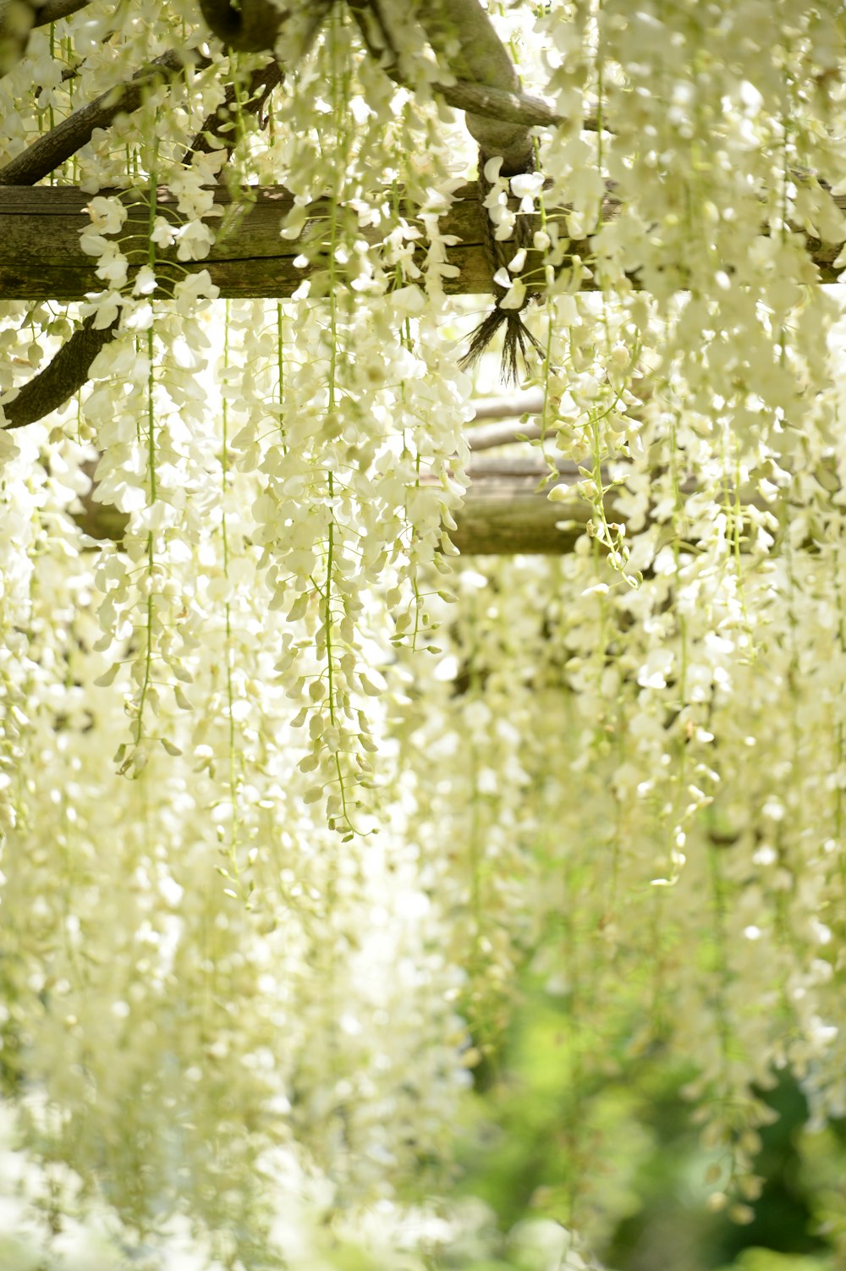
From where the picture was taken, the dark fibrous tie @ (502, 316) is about 1.4 metres away.
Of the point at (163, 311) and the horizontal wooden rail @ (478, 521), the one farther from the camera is the horizontal wooden rail @ (478, 521).
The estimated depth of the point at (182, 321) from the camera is 1.3 metres.
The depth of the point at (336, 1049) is 2.4 metres.
